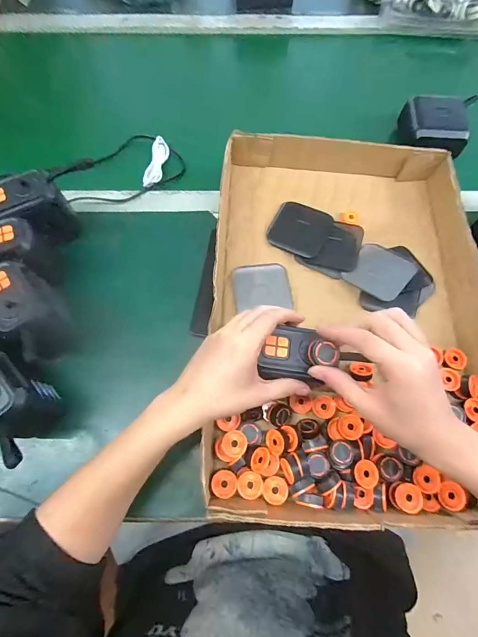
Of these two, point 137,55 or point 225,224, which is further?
point 137,55

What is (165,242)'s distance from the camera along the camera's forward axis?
46.2 cm

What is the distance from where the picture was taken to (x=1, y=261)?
357 mm

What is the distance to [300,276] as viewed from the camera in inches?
17.33

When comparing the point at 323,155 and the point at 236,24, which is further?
the point at 236,24

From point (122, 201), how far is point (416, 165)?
428 mm

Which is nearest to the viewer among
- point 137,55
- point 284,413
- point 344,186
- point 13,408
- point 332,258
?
point 13,408

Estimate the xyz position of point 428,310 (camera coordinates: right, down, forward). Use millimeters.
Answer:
(248, -10, 431)

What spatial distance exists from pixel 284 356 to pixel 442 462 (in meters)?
0.152

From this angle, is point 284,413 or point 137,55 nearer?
point 284,413

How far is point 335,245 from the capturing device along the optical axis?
439 millimetres

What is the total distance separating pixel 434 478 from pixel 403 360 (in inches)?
6.41

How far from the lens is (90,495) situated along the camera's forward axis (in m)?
0.289

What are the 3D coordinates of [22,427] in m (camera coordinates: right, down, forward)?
(-0.223, 0.112, 0.338)

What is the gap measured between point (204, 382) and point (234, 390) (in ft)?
0.089

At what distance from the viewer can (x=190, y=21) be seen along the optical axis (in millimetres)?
661

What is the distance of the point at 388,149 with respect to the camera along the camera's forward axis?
45.9 cm

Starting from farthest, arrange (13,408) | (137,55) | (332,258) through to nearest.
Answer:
(137,55), (332,258), (13,408)

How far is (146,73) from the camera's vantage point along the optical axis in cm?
76.8

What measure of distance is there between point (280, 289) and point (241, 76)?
669 millimetres

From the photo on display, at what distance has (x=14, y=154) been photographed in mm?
808

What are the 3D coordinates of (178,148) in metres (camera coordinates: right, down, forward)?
(-0.166, -0.464, 0.899)

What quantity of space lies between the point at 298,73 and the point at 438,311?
0.694 meters
